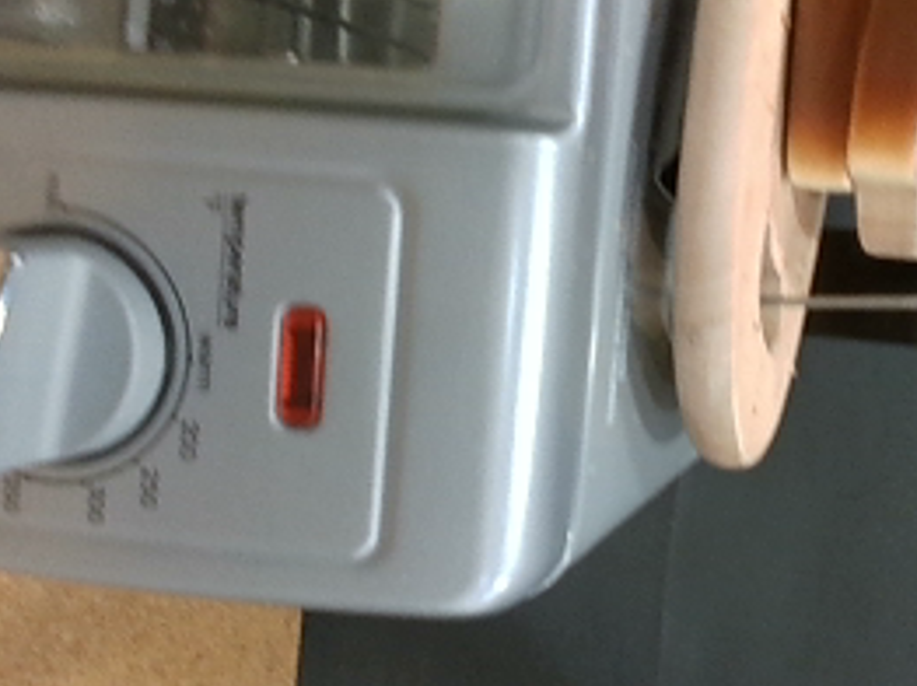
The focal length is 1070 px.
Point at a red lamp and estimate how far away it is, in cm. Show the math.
Location: (299, 365)
Opposite edges: (297, 429), (304, 306)
Span in pixels = √((304 − 297)² + (429 − 306)²) = 123 px
Actual span ≈ 1.9 cm
Distance = focal length × actual span / span in pixels = 1070 × 1.9 / 123 = 16.5 cm
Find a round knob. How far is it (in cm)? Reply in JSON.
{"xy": [78, 355], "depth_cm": 15.7}
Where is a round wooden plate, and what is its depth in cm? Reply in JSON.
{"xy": [733, 267], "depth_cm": 17.4}
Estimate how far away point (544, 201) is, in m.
0.161
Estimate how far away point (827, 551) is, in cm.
47.0
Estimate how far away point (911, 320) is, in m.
0.272
